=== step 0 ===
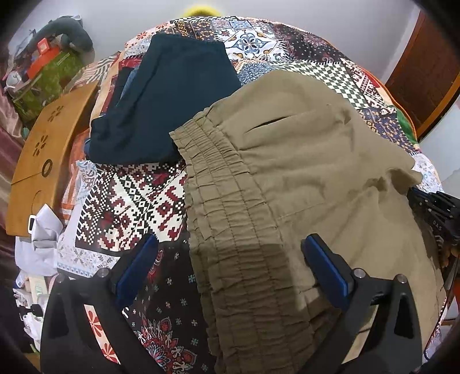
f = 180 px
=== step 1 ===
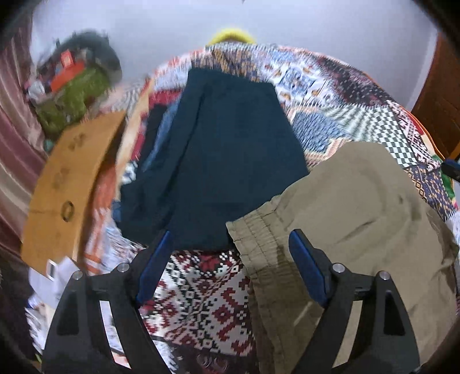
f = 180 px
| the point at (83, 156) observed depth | 34.7cm |
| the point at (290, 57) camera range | 41.6cm |
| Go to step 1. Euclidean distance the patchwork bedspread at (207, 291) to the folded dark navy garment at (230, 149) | 18.3cm |
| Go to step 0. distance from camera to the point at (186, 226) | 14.9cm |
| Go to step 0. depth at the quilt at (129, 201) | 23.1cm |
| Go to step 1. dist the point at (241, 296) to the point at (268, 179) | 13.8cm |
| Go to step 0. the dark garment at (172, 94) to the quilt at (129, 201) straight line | 17.9cm |
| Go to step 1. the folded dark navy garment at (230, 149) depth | 23.5cm |
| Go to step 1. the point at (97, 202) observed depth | 31.5cm |
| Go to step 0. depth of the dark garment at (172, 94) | 24.5cm |
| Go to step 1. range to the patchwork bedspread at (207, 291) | 18.1cm |
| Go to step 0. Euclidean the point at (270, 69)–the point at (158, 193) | 29.6cm |
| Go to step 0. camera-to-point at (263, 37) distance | 39.7cm |
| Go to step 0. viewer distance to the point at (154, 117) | 23.1cm |
